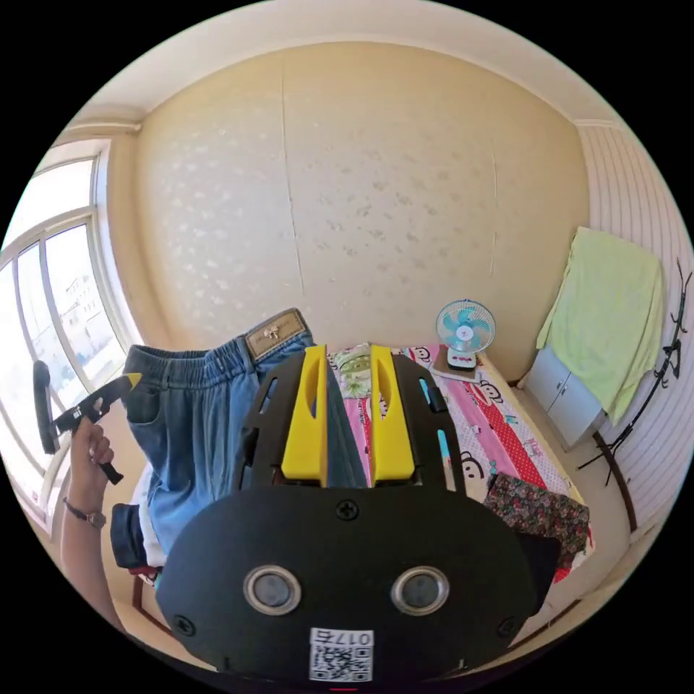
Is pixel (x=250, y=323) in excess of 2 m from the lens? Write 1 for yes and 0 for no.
0

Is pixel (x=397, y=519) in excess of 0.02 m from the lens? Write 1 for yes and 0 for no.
1

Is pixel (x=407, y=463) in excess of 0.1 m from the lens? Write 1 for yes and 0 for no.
0

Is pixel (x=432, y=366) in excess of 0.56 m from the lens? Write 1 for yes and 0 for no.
1

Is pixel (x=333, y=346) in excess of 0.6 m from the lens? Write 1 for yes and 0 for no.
1

